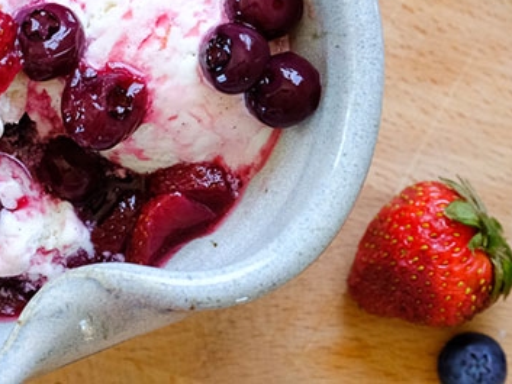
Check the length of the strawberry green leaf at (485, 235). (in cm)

Approximately 2.6 centimeters

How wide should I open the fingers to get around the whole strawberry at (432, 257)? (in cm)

Approximately 2.9 centimeters

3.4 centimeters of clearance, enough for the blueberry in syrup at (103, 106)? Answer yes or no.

Yes

